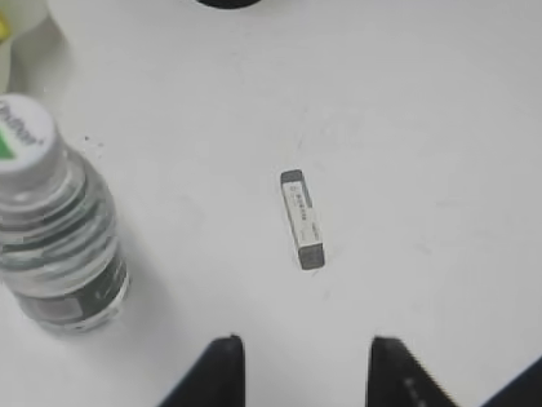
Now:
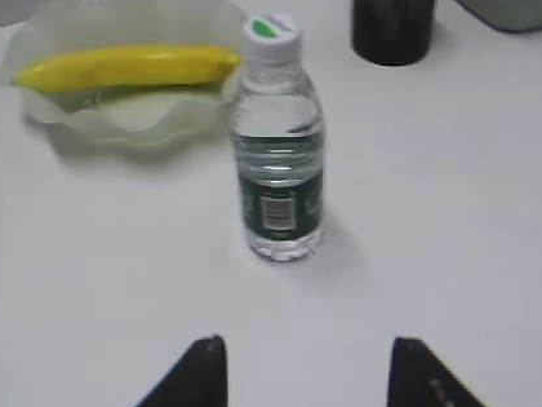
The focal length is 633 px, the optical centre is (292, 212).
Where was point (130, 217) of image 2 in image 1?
out of view
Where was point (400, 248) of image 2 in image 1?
[225, 299]
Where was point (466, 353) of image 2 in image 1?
out of view
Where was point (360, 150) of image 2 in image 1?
[181, 148]
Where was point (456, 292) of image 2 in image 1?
[285, 358]
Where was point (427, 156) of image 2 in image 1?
[264, 157]
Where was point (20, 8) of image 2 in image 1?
out of view
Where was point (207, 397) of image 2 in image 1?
on the gripper
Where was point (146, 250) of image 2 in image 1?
out of view
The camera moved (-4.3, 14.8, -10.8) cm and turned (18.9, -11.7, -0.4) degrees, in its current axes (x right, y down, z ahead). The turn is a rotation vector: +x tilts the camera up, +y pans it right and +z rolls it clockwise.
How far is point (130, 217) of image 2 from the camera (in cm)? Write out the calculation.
Match in image 1: out of view, so can't triangulate
Depth ≈ 47.5 cm
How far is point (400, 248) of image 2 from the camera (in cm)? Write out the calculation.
Match in image 1: (225, 299)
Lens distortion: small
Corrected for the turn = (225, 299) rotated by (-18.9, 11.7, 0.4) degrees = (354, 531)
Parallax in y = 531 − 248 = 283 px
Pixels from centre = 531 − 212 = 319 px
Depth = (focal length × move down − pixels from centre × move ahead) ÷ parallax = (633 × 14.8 − 319 × (-10.8)) ÷ 283 = (9368.4 − (-3445.2)) ÷ 283 = 12813.6 ÷ 283 = 45.3 cm
